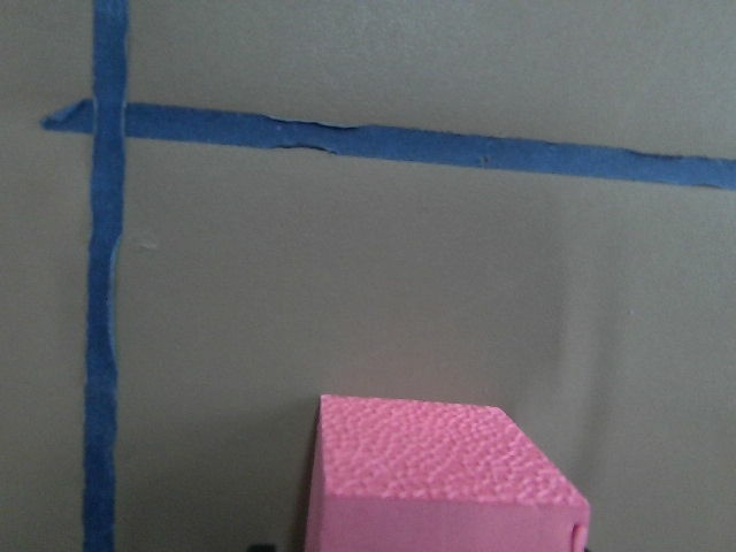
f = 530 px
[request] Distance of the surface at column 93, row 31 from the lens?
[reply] 15.4 cm.
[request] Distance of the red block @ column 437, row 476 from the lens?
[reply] 12.5 cm.
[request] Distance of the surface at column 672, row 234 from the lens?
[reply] 18.0 cm.
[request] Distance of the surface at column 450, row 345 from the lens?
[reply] 17.7 cm.
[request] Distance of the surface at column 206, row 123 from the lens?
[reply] 16.0 cm.
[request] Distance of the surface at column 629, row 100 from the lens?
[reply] 17.2 cm.
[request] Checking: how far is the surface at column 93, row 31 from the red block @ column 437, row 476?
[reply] 15.5 cm.
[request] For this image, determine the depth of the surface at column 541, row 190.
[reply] 17.3 cm.
